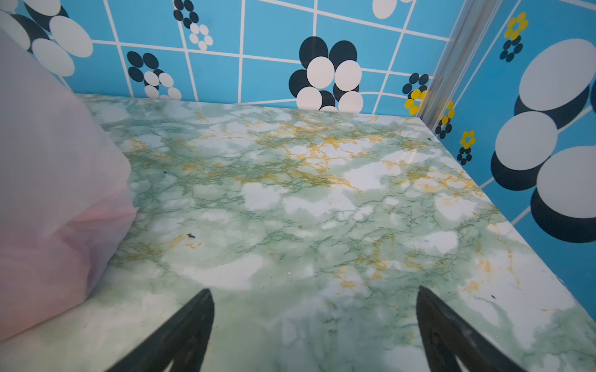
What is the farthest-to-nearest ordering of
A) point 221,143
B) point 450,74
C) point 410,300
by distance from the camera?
point 450,74 → point 221,143 → point 410,300

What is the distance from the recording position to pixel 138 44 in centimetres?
35.9

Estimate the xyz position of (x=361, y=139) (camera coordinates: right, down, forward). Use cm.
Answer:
(7.9, -6.5, 35.1)

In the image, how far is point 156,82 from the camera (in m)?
0.397

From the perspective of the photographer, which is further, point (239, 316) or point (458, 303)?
point (458, 303)

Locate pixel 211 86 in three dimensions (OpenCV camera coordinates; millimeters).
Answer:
(-202, -175, 408)

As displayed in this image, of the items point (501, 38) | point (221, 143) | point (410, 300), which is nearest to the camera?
point (410, 300)

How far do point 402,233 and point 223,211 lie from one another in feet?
0.637

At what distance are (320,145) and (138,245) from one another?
9.58 inches

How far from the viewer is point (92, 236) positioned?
0.601 ft

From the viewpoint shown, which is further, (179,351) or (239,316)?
(239,316)

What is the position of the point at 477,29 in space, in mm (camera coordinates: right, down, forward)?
(278, -244, 356)

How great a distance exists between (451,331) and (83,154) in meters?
0.198

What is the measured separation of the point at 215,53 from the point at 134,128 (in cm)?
18.2

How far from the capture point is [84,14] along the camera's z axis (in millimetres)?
331

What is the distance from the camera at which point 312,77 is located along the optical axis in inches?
16.27

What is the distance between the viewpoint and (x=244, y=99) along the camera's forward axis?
42.7cm

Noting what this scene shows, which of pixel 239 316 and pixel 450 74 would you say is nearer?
pixel 239 316

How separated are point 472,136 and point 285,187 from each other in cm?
35.3

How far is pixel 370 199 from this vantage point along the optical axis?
0.257 m

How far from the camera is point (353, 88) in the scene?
0.432 meters

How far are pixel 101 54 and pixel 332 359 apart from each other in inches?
21.63

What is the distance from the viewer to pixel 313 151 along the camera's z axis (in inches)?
12.34
